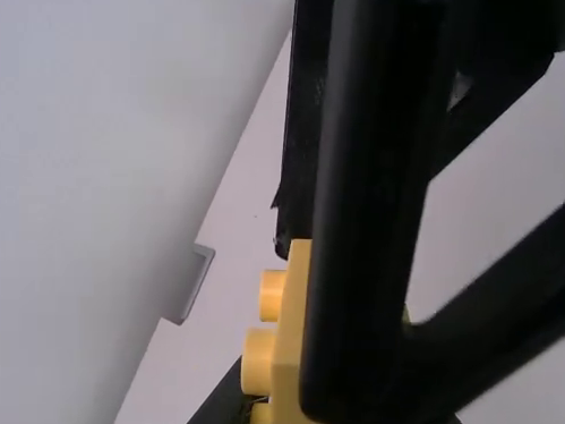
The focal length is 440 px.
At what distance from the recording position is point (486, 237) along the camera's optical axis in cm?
24.2

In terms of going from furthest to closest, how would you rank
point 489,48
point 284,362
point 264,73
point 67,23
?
1. point 264,73
2. point 67,23
3. point 489,48
4. point 284,362

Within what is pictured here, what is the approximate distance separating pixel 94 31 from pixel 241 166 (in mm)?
150

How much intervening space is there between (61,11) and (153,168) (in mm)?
127

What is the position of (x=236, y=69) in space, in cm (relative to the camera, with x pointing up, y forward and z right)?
(13.2, 41.5, -4.3)

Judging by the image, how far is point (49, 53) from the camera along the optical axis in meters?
0.306

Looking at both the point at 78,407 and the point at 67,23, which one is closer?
the point at 67,23

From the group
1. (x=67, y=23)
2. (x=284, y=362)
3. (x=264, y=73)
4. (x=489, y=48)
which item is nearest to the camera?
(x=284, y=362)

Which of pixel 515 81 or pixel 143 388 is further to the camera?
pixel 143 388

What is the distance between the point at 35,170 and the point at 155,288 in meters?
0.137

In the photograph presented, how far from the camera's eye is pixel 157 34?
1.170ft

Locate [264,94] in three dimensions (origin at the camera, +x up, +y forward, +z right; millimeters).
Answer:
(110, 419, -17)

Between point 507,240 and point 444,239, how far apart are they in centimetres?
3.6

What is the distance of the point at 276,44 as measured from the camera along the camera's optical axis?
444mm

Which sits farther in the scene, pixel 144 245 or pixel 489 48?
pixel 144 245

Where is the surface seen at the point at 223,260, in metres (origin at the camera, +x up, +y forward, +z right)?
(-0.039, 0.362, -0.047)

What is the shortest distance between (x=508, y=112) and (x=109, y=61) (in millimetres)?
282

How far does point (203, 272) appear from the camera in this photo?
368mm

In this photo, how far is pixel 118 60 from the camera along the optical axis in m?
0.339

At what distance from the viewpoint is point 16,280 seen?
0.318 metres

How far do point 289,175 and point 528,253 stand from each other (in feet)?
0.182

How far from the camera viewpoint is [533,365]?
0.668 feet

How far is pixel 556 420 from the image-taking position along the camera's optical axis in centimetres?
19.0
